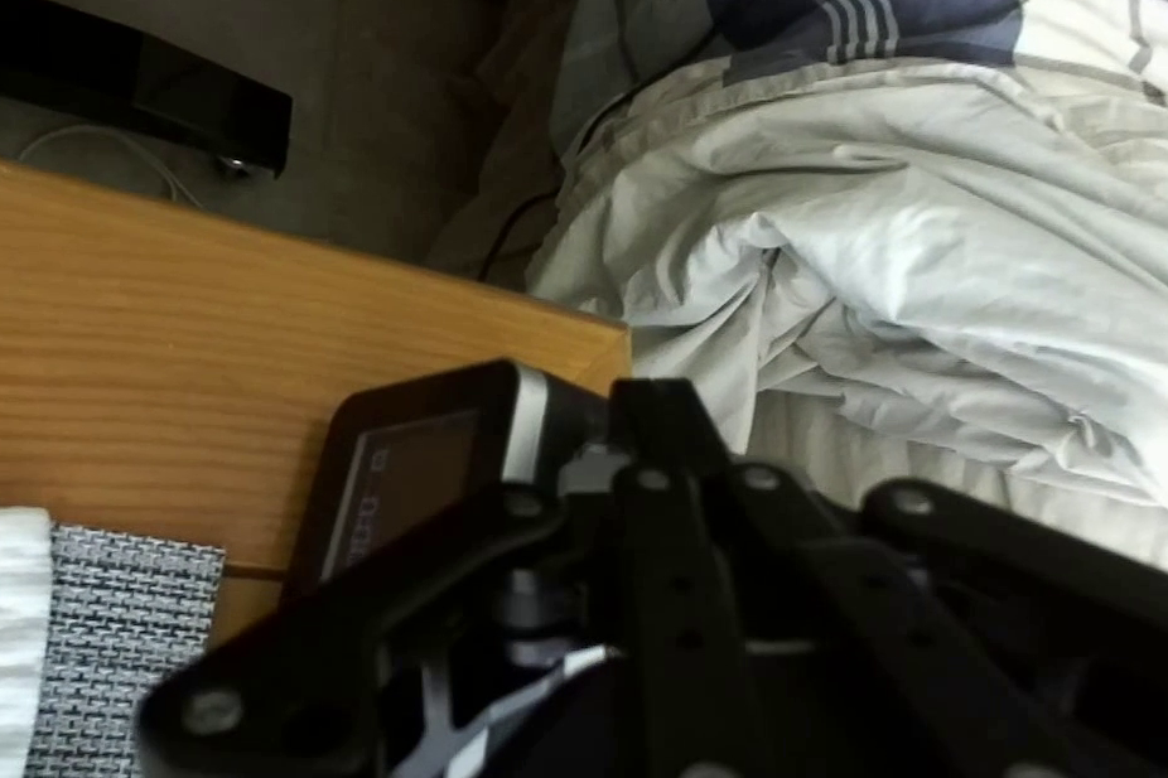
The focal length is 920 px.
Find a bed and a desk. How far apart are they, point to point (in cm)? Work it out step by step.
Bed: pixel (876, 247), depth ≈ 41.3 cm
Desk: pixel (53, 376), depth ≈ 19.1 cm
Offset across the image ≈ 26.6 cm
Depth offset = 41.3 - 19.1 = 22.2 cm
Total distance = √(offset across the image² + depth offset²) = √(26.6² + 22.2²) = 34.6 cm
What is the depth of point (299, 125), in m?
0.98
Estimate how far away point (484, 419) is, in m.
0.17
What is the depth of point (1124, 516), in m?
0.40
